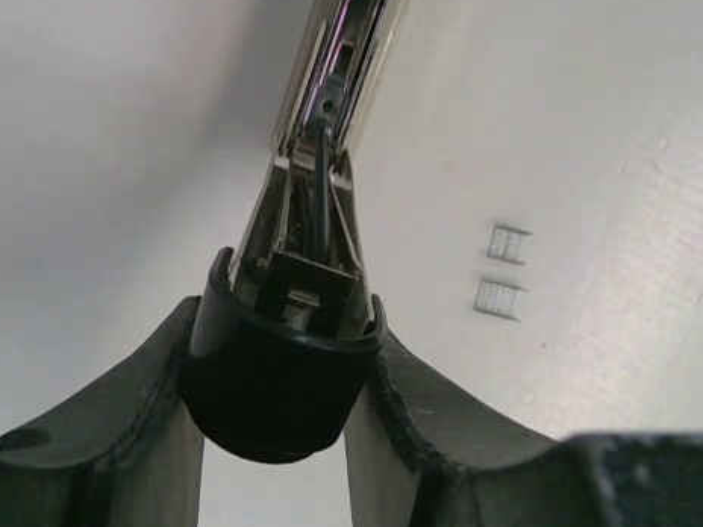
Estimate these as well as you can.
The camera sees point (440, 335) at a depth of 26.4 cm.
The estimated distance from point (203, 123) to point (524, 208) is 13.2 cm.
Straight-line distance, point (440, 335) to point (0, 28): 21.8 cm.
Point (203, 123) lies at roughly 25.7 cm from the camera.
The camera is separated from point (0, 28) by 25.0 cm.
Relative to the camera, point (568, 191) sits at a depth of 26.7 cm.
